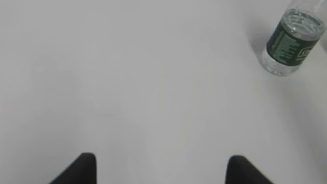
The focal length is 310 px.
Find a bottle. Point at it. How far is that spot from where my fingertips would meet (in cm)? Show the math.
Where the fingertips would meet: pixel (164, 168), depth ≈ 12.0 cm
Bottle: pixel (298, 24), depth ≈ 41.8 cm
Ahead = object depth − fingertip depth = 41.8 − 12.0 = 29.8 cm
Right of the fingertips ≈ 18.4 cm
Down from the fingertips ≈ -11.5 cm
Total distance = √(ahead² + right² + down²) = √(29.8² + 18.4² + (-11.5)²) = 36.9 cm
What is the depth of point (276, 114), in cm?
43.0
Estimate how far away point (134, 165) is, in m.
0.356
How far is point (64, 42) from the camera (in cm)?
46.5
